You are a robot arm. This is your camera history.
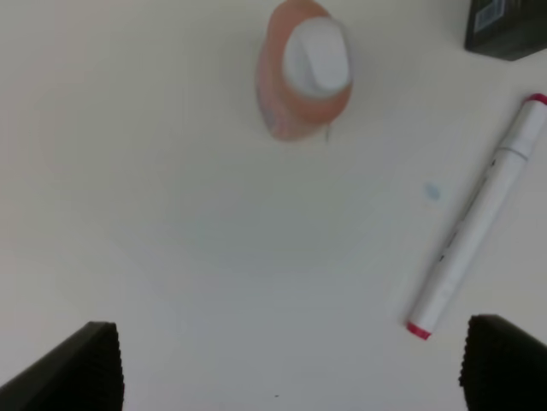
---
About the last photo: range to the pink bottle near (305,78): 8.2 in
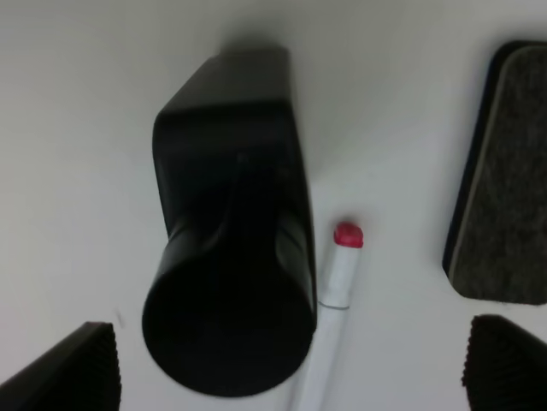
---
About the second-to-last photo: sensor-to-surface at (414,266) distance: 11.6 in
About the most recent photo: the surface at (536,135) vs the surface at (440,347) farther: The surface at (440,347)
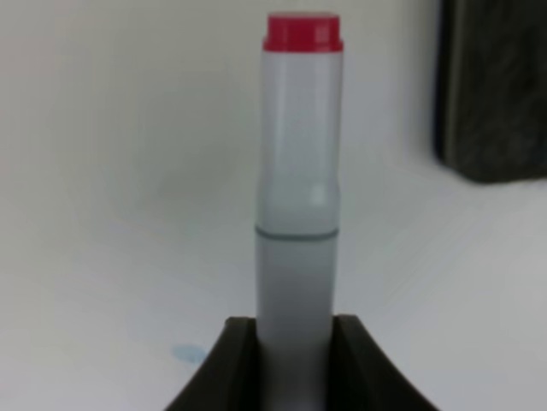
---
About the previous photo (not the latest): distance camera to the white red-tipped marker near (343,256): 8.9 in
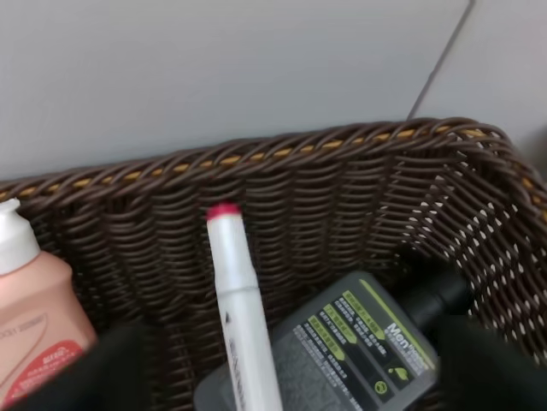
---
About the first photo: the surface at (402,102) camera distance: 11.4 in
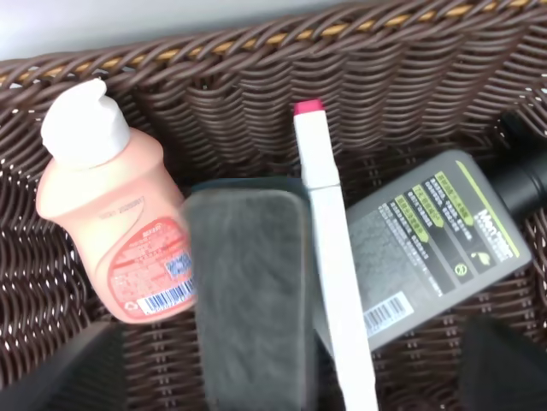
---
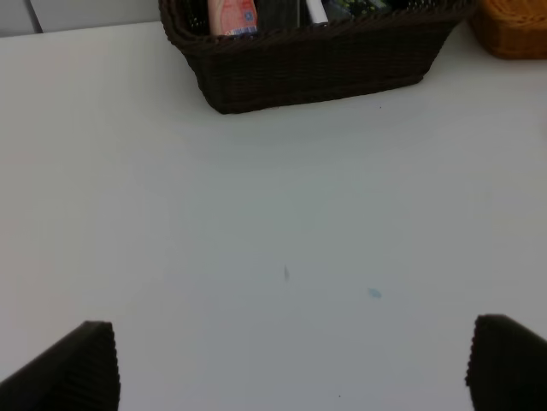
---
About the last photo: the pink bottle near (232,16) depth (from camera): 19.0 in
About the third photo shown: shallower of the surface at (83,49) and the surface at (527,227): The surface at (83,49)
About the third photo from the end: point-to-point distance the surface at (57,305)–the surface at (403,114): 8.6 in
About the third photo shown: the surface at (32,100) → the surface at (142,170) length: 1.2 in
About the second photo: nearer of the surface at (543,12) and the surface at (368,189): The surface at (543,12)
